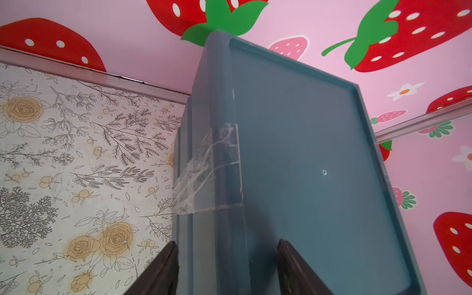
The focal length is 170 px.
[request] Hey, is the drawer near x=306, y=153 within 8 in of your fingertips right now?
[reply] Yep.
